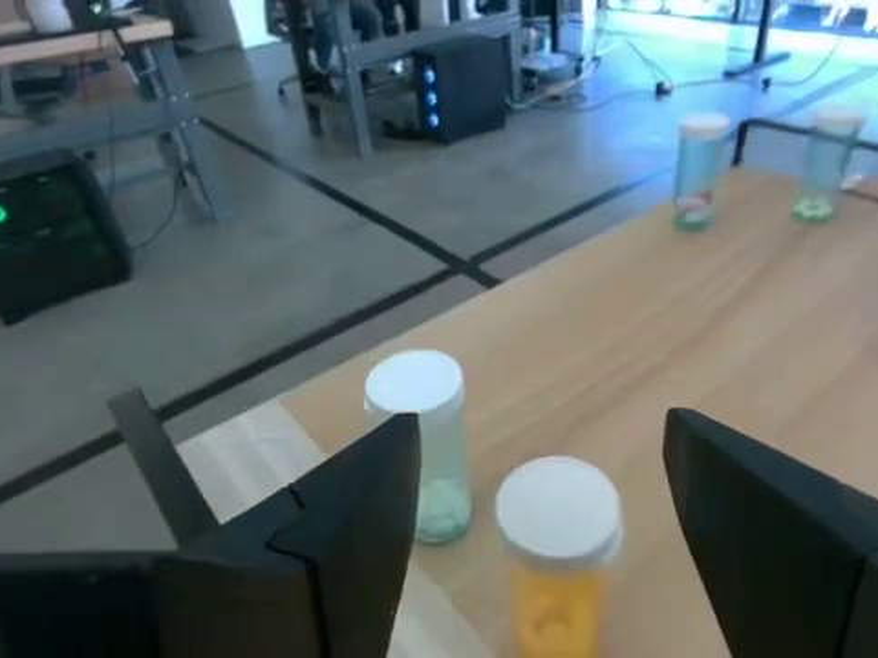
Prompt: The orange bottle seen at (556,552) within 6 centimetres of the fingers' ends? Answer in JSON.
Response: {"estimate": true}

